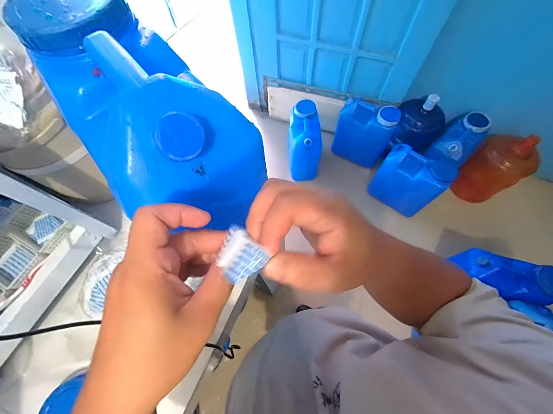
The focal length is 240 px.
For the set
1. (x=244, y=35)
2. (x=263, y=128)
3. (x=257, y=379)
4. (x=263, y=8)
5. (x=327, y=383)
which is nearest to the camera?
(x=327, y=383)

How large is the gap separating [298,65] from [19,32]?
54.28 inches

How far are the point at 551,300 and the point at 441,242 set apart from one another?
27.53 inches

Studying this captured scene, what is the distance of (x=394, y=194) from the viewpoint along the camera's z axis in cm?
138.0

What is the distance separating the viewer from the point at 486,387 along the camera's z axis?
189mm

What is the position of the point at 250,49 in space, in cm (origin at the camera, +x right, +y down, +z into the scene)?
(-16.1, -96.3, 146.7)

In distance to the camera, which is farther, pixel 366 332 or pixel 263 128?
pixel 263 128

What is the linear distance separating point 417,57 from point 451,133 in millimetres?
433

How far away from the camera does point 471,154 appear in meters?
1.26

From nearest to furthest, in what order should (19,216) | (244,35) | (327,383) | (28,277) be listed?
(327,383), (28,277), (19,216), (244,35)

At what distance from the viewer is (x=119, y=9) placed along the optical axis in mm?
270

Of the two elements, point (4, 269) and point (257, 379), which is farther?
point (4, 269)

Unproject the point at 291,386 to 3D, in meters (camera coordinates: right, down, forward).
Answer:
(0.019, 0.222, 0.298)

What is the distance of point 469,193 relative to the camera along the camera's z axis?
4.800 ft

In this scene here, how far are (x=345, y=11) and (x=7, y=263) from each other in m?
1.47

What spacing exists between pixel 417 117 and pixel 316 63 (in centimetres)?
63.8

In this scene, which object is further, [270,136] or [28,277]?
[270,136]

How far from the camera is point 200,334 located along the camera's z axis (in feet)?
0.55

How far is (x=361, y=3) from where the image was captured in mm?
1066

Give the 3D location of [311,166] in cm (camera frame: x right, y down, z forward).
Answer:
(19.8, -23.0, 138.0)

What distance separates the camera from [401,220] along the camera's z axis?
5.462ft

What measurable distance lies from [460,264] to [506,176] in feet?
1.96

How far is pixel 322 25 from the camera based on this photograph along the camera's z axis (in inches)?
47.06
